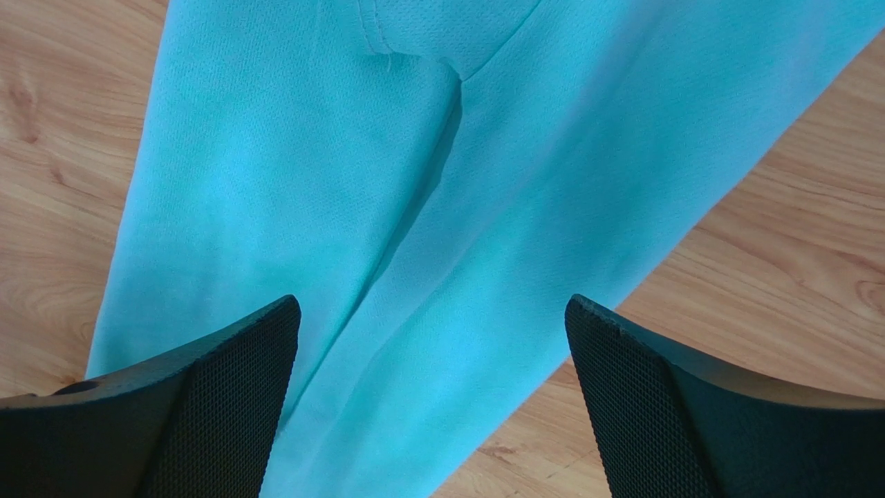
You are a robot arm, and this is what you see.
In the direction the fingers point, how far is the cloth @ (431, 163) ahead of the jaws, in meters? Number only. 0.053
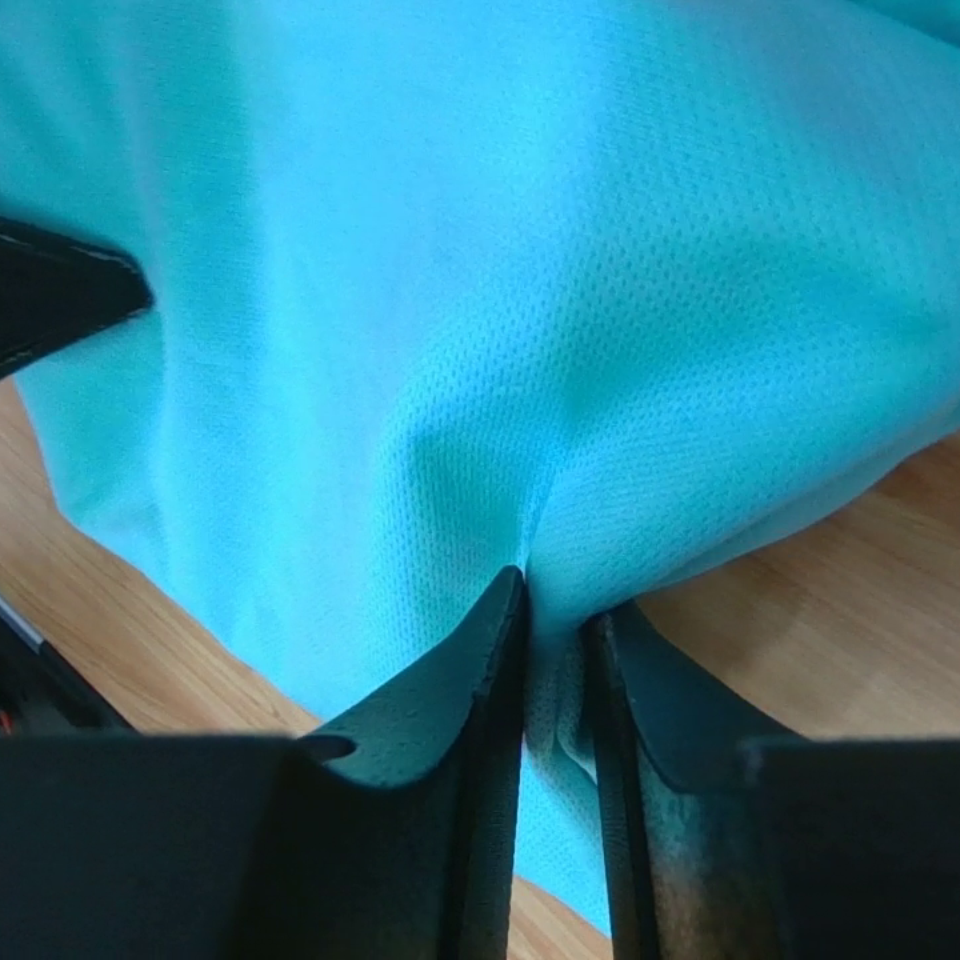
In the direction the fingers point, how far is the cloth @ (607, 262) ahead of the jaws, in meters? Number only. 0.023
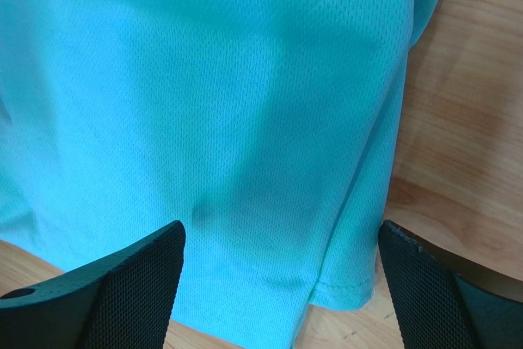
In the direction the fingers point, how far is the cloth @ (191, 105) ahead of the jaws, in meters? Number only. 0.035
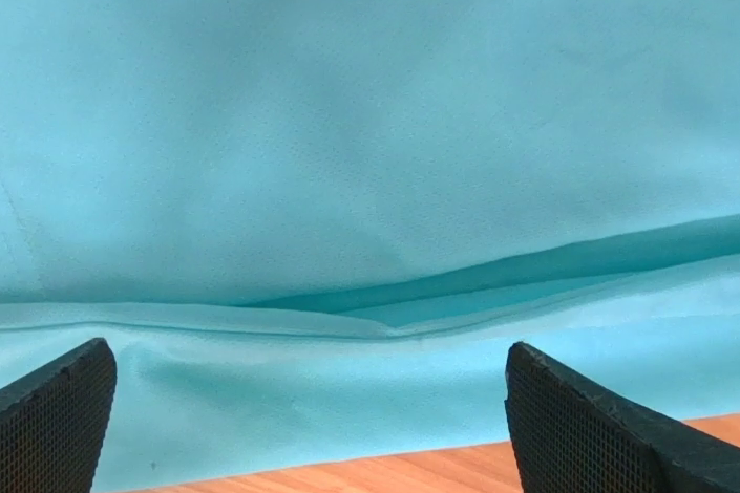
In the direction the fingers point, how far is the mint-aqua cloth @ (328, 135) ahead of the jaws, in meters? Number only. 0.084
